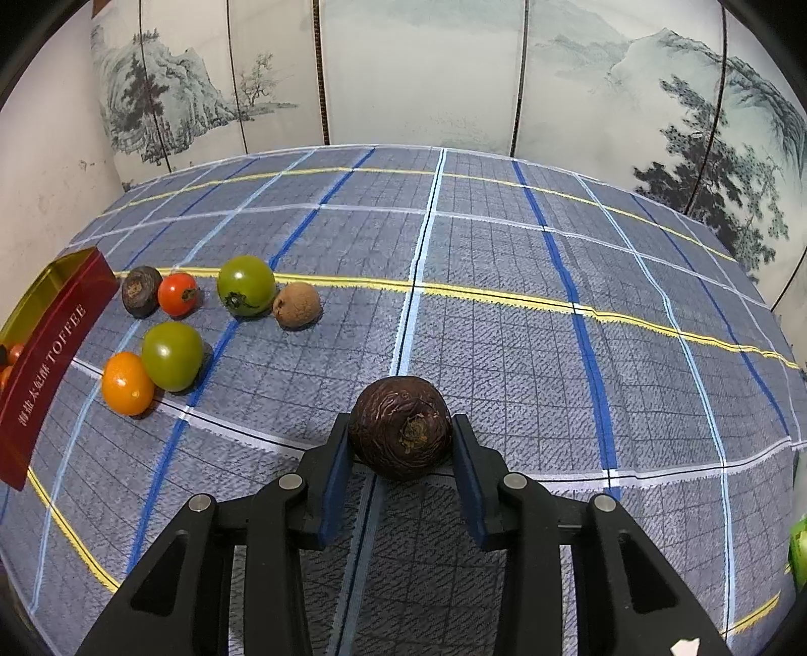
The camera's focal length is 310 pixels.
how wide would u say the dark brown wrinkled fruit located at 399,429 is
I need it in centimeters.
I'd estimate 3.7 centimeters.
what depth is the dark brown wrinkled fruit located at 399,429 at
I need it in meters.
I'd estimate 0.102 meters.
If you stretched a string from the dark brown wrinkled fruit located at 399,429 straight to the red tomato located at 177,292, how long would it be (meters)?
Estimated: 0.169 meters.
